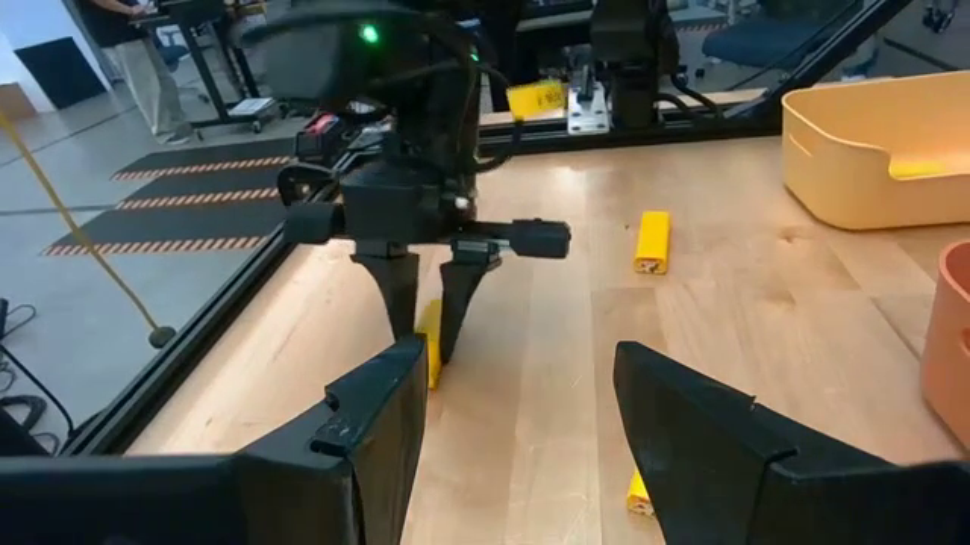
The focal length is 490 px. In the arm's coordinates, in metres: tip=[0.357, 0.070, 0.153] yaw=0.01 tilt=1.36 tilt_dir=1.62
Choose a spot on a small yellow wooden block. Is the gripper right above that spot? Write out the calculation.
Small yellow wooden block: at (634, 506)
Going straight down, the gripper lands: below the image
Offset right in the image ≈ 0.035 m
Offset up in the image ≈ 0.060 m
Image right, in the arm's axes = (cos(yaw), sin(yaw)) = (cos(0.01), sin(0.01)) = (1.000, 0.010)
Image up, in the arm's axes = (-sin(yaw), cos(yaw)) = (-0.010, 1.000)
Move = offset right × image right + offset up × image up = 0.035 × (1.000, 0.010) + 0.060 × (-0.010, 1.000) = (0.034, 0.060) m
Target = tip + move = (0.357, 0.070) + (0.034, 0.060) = (0.391, 0.130) m
Distance to move = √(0.034² + 0.060²) = 0.069 m
Lined up (within 0.02 m)? 0.069 ≥ 0.02, so no
